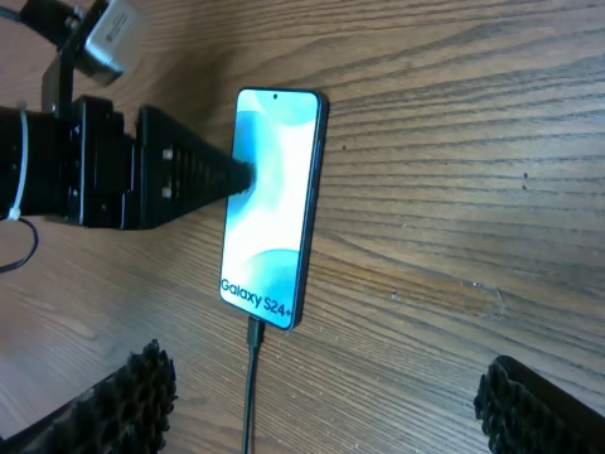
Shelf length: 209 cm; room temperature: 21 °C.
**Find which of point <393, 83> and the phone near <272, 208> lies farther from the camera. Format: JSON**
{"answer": "phone near <272, 208>"}

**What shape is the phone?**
A rounded rectangle

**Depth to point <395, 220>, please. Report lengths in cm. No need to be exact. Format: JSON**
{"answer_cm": 23}

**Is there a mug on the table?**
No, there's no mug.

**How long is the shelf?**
209 cm

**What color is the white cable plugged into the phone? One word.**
Black

